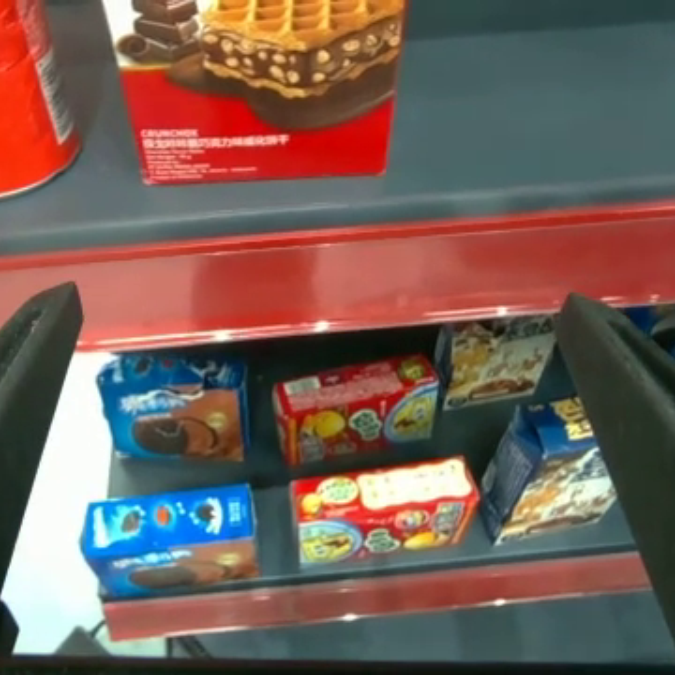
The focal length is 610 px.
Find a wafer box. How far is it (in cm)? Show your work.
Pixel: (259, 77)
Edges: (124, 91), (394, 91)
Apparent span = 394 - 124 = 270 px
Actual span ≈ 9.4 cm
Depth = focal length × actual span / apparent span = 610 × 9.4 / 270 = 21.2 cm
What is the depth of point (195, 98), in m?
0.213
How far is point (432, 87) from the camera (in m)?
0.281
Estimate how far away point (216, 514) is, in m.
0.480
